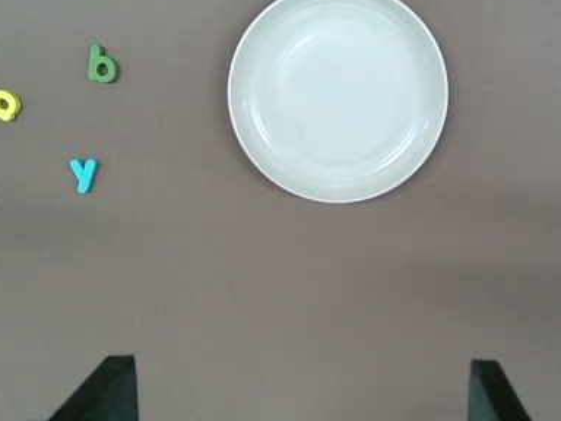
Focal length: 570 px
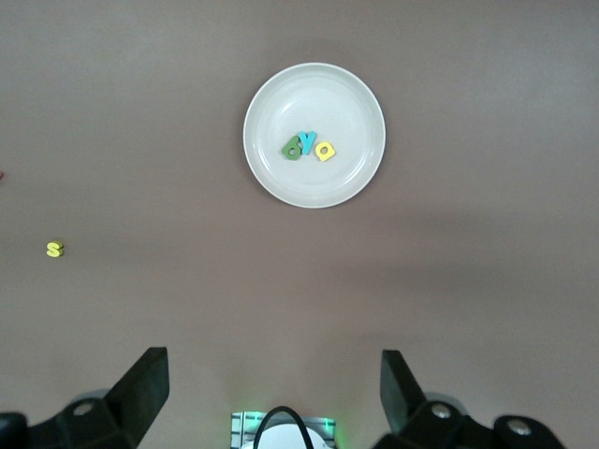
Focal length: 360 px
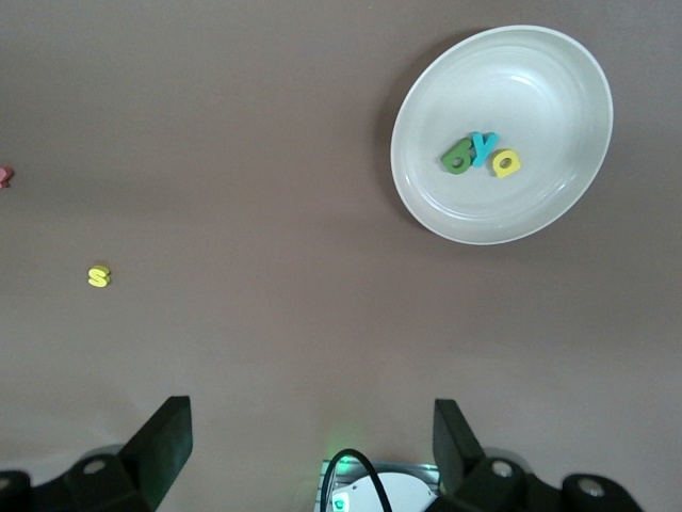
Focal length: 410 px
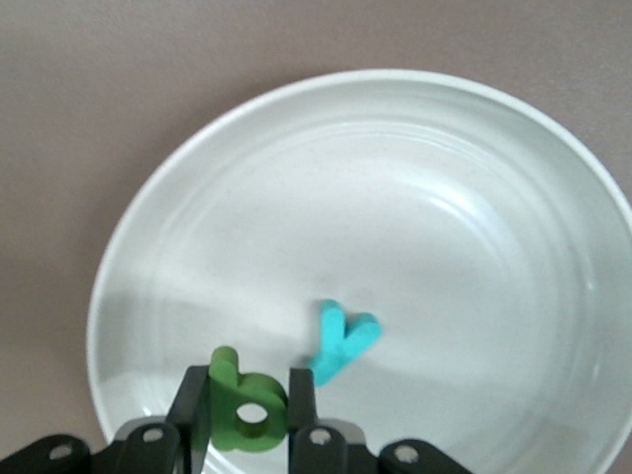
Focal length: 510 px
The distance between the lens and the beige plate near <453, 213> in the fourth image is 19.0 cm.
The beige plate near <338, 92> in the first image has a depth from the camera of 51.9 cm.
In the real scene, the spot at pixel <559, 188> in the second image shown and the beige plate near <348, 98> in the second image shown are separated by 35.0 cm, point to point.
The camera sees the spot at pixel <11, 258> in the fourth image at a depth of 18.4 cm.
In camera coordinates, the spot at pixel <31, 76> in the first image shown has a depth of 54.8 cm.
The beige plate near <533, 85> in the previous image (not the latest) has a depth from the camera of 36.6 cm.
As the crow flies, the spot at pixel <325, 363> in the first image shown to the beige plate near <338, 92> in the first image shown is 28.1 cm.
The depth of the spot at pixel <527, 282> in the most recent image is 19.8 cm.
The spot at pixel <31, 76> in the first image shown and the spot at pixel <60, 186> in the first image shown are 10.7 cm apart.
